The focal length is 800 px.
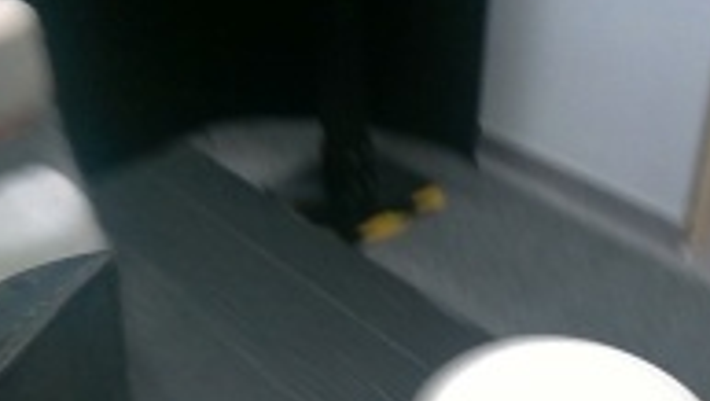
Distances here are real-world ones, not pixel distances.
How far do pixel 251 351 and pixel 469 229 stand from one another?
131.6cm

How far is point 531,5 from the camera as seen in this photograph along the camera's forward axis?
2015 mm

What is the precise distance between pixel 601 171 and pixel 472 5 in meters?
0.534

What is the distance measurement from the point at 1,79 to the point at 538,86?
5.831 ft

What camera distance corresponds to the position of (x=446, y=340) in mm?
755

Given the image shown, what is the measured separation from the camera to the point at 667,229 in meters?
1.918

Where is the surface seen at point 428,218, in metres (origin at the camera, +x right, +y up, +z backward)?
(0.196, -0.049, -2.076)

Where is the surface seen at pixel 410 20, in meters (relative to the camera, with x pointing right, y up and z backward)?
(0.134, 0.422, -1.891)

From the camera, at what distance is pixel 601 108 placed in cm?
195.8

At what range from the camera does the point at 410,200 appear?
2.082 meters

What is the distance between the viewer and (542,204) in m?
2.100

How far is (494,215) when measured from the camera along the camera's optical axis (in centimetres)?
206.7

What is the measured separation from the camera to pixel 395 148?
222.6cm

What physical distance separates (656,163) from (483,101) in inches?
21.74

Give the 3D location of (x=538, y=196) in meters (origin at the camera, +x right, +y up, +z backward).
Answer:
(0.502, 0.009, -2.139)

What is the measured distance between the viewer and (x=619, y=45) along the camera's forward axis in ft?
6.068

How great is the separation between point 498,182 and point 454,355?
152.5 cm

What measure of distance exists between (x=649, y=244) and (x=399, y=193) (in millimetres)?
649
